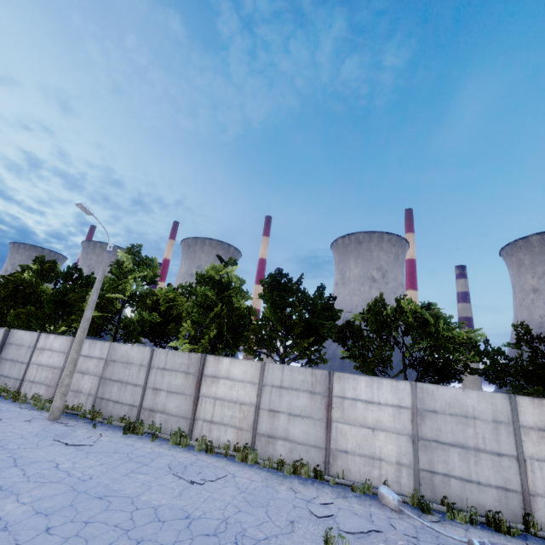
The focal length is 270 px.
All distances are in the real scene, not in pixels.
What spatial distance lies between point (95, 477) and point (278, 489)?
5.47 m

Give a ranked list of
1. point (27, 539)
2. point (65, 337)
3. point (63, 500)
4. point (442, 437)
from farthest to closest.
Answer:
point (65, 337) > point (442, 437) > point (63, 500) > point (27, 539)

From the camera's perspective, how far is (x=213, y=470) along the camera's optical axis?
9312 millimetres

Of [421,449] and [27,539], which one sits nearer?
[27,539]

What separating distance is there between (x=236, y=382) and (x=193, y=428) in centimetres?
279

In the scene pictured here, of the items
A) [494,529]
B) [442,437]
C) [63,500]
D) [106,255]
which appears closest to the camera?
[63,500]

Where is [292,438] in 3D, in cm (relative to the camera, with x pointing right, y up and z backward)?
(80, -664, -1093)

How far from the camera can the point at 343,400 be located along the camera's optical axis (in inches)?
424

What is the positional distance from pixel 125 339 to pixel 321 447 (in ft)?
53.8

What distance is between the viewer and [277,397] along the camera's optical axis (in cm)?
1162

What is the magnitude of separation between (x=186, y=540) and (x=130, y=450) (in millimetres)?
5822

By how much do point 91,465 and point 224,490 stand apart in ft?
14.4

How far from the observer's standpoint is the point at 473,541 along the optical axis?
6652mm

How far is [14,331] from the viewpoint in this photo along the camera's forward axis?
1805 centimetres

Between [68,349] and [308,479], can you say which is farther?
[68,349]

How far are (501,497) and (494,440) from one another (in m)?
1.58

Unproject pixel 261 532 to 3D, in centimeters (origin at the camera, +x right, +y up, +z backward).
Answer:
(-27, -612, -641)

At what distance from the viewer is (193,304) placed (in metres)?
18.5

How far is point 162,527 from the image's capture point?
6.14 meters

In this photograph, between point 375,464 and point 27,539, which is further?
point 375,464

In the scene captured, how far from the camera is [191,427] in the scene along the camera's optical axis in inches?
482

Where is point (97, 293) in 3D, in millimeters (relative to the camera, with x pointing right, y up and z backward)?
(-9337, -1113, -14539)

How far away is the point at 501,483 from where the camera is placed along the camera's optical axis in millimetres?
8680
